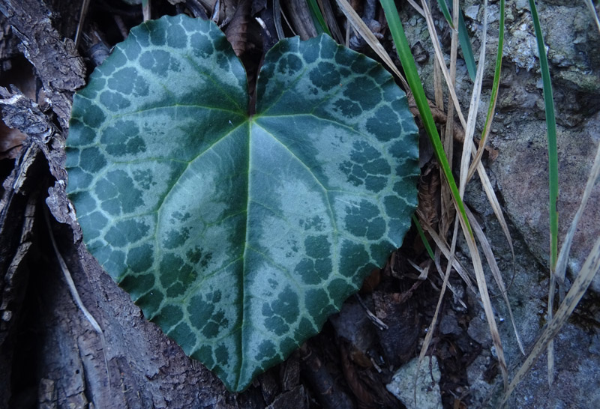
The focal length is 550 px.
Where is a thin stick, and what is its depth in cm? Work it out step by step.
Location: (76, 294)
Endpoints: (43, 206), (109, 392)
Size in the image = √((109 − 43)² + (392 − 206)²) = 197 px
Actual size ≈ 5.2 cm
Distance = focal length × actual size ÷ size in the image = 550 × 5.2 ÷ 197 = 14.5 cm
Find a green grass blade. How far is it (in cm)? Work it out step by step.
Location: (466, 46)
Endpoints: (459, 12), (473, 80)
Size in the image = √((473 − 459)² + (80 − 12)²) = 69 px
Actual size ≈ 1.6 cm
Distance = focal length × actual size ÷ size in the image = 550 × 1.6 ÷ 69 = 12.8 cm
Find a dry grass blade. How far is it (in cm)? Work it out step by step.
Location: (436, 313)
Endpoints: (415, 404), (457, 222)
Size in the image = √((457 − 415)² + (404 − 222)²) = 187 px
Actual size ≈ 4.7 cm
Distance = focal length × actual size ÷ size in the image = 550 × 4.7 ÷ 187 = 13.8 cm
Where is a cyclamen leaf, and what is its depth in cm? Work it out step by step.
Location: (241, 186)
Endpoints: (73, 108), (388, 255)
Size in the image = √((388 − 73)² + (255 − 108)²) = 348 px
Actual size ≈ 7.6 cm
Distance = focal length × actual size ÷ size in the image = 550 × 7.6 ÷ 348 = 12.0 cm
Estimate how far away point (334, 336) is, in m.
0.150
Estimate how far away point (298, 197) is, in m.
0.123
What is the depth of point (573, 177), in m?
0.119
